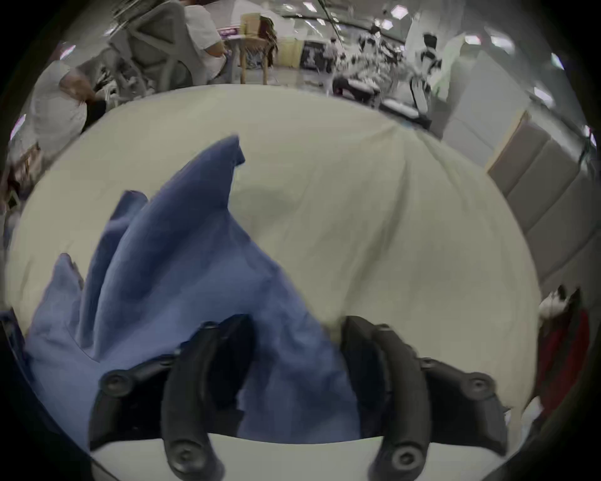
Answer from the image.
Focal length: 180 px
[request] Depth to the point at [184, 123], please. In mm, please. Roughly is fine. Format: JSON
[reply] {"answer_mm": 228}
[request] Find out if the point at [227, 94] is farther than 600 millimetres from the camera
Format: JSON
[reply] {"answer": false}
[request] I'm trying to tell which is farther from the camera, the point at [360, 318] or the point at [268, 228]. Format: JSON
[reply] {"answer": "point at [268, 228]"}
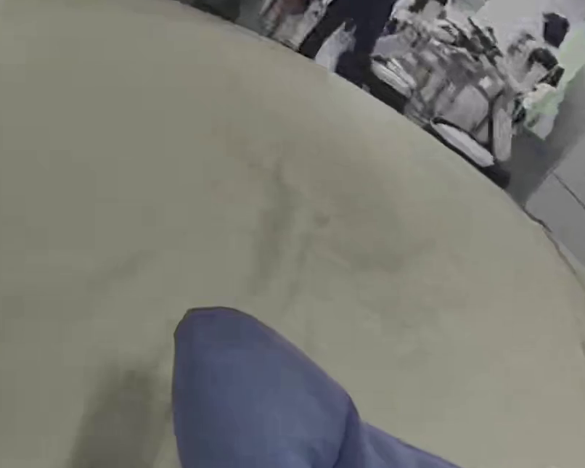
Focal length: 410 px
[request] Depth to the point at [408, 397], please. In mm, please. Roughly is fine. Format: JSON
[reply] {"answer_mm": 218}
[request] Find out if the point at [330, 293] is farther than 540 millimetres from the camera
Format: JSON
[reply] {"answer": false}
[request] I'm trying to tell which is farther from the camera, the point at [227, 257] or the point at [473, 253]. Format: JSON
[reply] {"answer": "point at [473, 253]"}
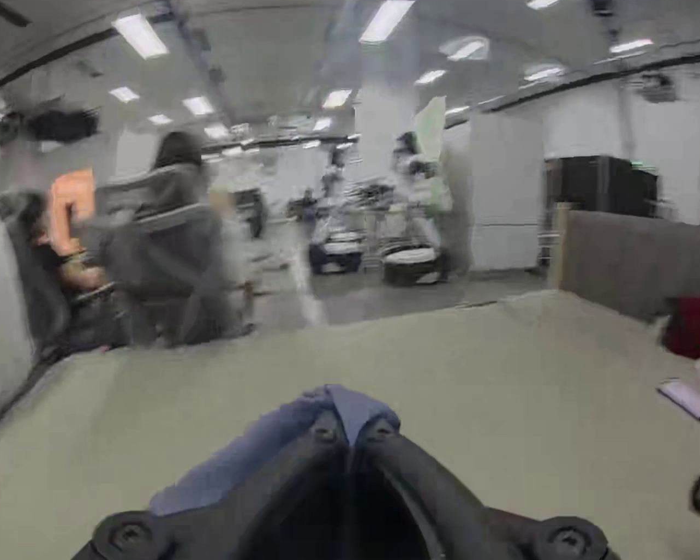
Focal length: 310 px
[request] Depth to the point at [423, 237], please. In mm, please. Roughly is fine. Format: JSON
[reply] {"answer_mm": 3094}
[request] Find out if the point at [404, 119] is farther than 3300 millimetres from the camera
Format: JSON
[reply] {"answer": true}
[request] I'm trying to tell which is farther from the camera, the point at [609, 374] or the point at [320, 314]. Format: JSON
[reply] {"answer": "point at [320, 314]"}
